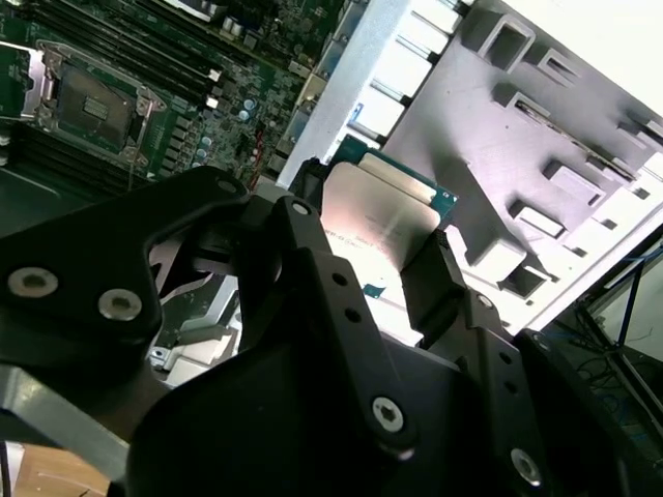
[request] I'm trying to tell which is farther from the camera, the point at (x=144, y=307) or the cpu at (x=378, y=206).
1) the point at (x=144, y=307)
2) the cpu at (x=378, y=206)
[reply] 2) the cpu at (x=378, y=206)
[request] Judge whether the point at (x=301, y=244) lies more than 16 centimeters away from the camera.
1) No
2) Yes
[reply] 1) No
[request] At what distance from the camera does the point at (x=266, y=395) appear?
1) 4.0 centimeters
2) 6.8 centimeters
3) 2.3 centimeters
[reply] 2) 6.8 centimeters
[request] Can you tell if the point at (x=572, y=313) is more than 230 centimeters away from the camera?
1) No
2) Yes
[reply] 1) No
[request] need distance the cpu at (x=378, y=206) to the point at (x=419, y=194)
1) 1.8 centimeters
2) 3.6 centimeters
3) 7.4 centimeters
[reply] 1) 1.8 centimeters
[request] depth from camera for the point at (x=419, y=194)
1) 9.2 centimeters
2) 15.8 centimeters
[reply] 2) 15.8 centimeters
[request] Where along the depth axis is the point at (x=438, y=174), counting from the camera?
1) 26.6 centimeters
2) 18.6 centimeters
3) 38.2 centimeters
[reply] 3) 38.2 centimeters
